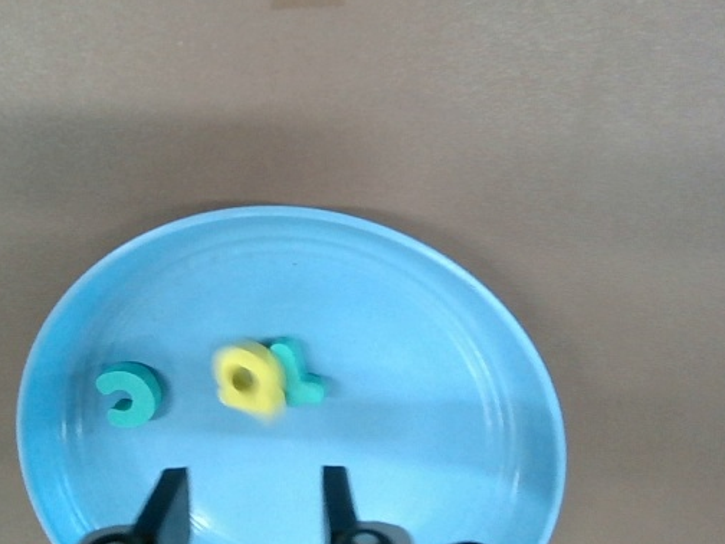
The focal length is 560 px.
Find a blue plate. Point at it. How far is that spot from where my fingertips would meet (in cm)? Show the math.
Where the fingertips would meet: at (255, 499), depth: about 16.4 cm
Blue plate: at (440, 415), depth: about 20.7 cm
Forward = object depth - fingertip depth = 20.7 - 16.4 = 4.3 cm
Right of the fingertips: about 6.6 cm
Down from the fingertips: about -1.5 cm
Distance = sqrt(forward^2 + right^2 + down^2) = sqrt(4.3^2 + 6.6^2 + (-1.5)^2) = 8.0 cm
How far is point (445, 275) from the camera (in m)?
0.18
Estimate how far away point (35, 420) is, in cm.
20.7
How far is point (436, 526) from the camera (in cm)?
22.1
